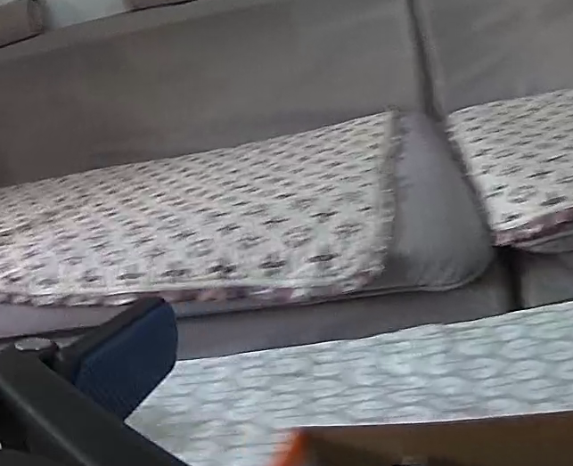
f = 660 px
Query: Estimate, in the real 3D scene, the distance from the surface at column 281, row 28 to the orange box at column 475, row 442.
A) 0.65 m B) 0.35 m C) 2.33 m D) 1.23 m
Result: D) 1.23 m
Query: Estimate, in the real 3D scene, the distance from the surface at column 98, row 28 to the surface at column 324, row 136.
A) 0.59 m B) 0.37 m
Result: A) 0.59 m
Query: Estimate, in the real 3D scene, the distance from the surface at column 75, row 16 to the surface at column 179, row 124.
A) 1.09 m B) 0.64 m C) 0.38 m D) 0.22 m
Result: C) 0.38 m
